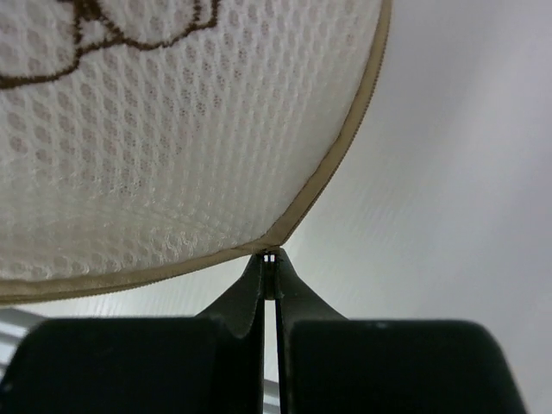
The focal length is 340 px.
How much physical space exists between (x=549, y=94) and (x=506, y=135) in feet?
0.11

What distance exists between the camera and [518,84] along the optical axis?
0.20m

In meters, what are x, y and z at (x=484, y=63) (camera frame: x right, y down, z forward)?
(0.126, -0.087, 0.201)

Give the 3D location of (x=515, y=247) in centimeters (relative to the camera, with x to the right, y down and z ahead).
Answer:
(17.5, 2.9, 24.2)

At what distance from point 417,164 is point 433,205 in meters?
0.03

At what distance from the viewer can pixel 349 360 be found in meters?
0.03

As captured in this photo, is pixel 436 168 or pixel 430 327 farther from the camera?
pixel 436 168

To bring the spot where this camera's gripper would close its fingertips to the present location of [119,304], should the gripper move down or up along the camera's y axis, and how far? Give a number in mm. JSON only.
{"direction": "down", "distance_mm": 52}

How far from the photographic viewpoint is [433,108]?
8.22 inches

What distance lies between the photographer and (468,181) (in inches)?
8.86

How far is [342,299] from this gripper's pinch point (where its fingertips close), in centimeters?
12.7

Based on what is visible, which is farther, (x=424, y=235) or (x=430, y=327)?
(x=424, y=235)

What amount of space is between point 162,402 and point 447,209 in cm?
24.0

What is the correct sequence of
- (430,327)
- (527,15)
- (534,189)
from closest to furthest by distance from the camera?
(430,327)
(527,15)
(534,189)

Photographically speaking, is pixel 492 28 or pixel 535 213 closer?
pixel 492 28

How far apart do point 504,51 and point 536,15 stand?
0.02 m

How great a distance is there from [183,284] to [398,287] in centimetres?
15.9

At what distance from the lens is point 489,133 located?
0.21m

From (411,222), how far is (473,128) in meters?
0.07

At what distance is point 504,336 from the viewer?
268 mm

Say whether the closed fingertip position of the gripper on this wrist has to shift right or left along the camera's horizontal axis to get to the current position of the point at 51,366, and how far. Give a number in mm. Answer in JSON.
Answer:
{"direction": "left", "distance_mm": 19}

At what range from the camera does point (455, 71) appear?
0.663ft

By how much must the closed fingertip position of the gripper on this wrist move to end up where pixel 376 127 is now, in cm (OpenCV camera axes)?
(6.6, -7.2, 6.3)

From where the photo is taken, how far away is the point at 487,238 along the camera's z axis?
239 millimetres

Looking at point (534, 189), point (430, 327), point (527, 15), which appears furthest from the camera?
point (534, 189)

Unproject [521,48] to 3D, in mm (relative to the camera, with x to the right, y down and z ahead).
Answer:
(147, -95, 198)

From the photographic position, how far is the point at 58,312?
255 mm
